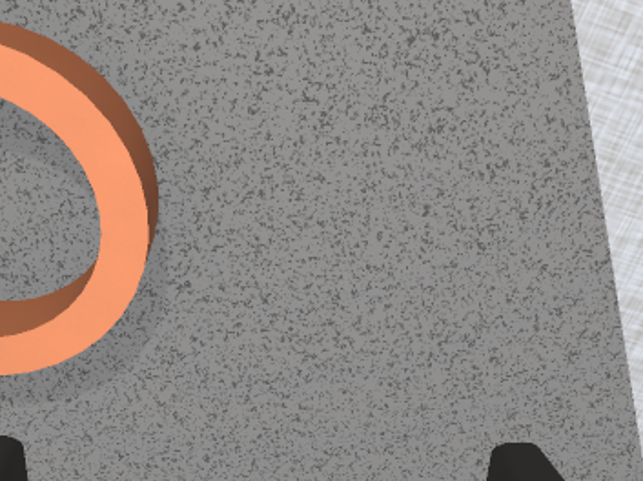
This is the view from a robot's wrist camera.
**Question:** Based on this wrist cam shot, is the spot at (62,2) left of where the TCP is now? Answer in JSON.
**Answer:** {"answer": true}

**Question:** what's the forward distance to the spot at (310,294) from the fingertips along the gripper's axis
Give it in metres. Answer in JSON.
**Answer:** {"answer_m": 0.136}

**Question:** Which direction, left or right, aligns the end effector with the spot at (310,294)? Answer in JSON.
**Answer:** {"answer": "right"}

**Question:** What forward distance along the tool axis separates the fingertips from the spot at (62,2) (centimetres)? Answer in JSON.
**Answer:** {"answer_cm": 13.7}

